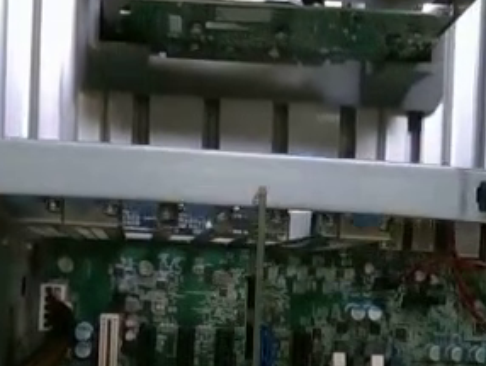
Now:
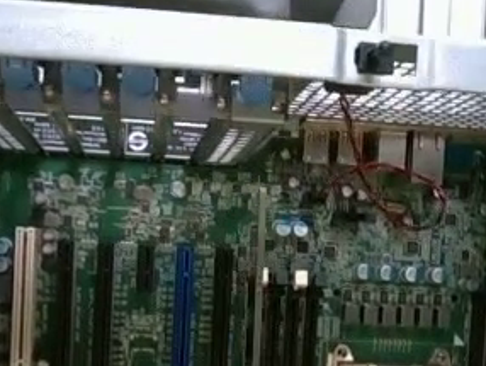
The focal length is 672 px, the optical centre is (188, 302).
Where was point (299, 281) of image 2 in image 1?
out of view
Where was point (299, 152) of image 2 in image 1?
hidden
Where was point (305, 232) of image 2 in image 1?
[378, 316]
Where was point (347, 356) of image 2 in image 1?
out of view
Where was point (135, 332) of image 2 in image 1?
out of view
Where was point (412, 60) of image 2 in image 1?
out of view
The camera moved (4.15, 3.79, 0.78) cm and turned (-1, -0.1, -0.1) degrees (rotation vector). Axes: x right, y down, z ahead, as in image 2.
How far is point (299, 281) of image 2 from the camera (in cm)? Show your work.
Same point in image 1: out of view, so can't triangulate
Estimated depth ≈ 34.1 cm
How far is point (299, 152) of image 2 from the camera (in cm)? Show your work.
Same point in image 1: hidden, so can't triangulate
Estimated depth ≈ 35.2 cm
